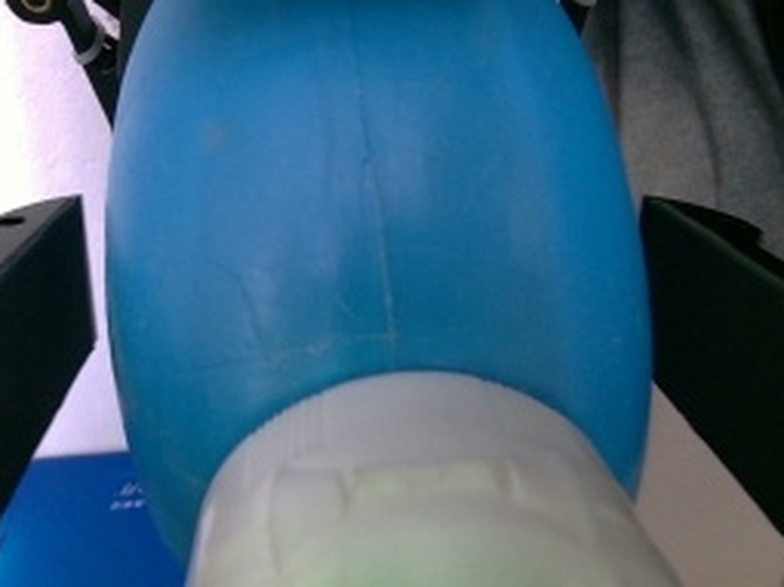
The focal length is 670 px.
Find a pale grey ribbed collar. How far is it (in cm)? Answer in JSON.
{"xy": [413, 496], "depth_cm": 5.4}
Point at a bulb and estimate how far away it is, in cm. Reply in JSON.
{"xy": [370, 219], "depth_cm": 6.9}
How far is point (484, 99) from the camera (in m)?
0.072
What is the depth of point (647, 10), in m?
0.378
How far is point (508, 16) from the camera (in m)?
0.076
